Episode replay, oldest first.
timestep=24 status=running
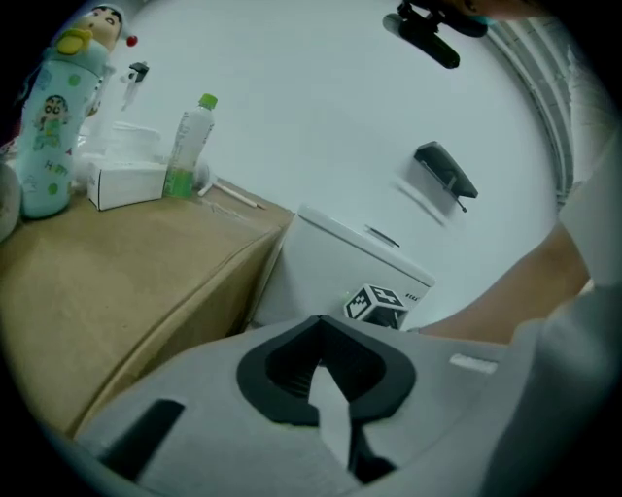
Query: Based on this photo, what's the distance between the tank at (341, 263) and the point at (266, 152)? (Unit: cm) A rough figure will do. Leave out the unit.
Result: 44
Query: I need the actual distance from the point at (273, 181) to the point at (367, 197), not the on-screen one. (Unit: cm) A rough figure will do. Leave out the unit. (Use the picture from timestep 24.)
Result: 33
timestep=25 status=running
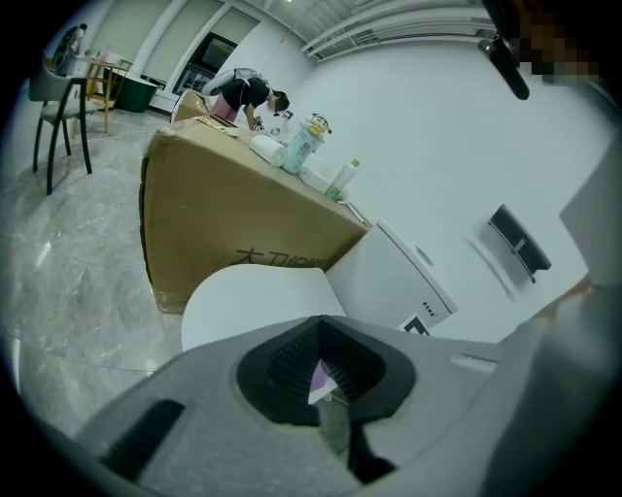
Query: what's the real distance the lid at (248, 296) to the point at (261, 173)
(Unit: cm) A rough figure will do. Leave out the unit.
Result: 27
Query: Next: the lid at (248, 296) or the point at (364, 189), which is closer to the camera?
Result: lid at (248, 296)
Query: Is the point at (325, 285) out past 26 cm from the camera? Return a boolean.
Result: True
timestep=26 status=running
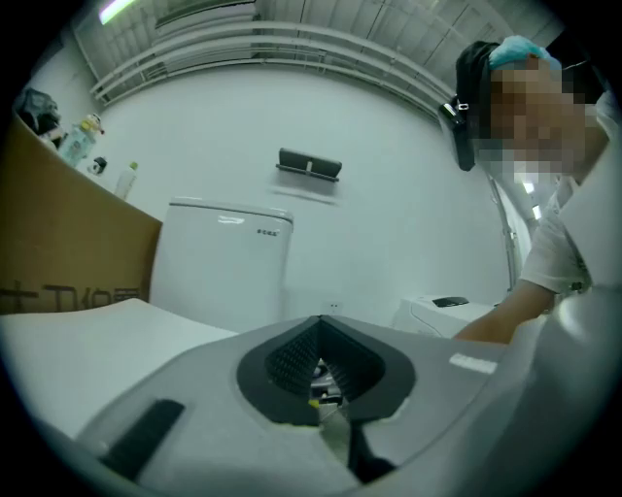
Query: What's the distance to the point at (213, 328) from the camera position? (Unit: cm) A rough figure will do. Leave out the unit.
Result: 22
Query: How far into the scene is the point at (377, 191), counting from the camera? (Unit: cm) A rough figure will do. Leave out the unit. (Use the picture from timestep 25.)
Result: 76
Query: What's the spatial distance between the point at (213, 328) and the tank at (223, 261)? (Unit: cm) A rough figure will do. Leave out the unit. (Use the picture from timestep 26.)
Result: 14
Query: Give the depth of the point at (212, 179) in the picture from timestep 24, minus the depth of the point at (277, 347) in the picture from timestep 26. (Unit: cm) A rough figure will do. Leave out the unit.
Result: 27
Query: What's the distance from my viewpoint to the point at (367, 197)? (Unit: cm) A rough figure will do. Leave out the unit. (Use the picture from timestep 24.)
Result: 48
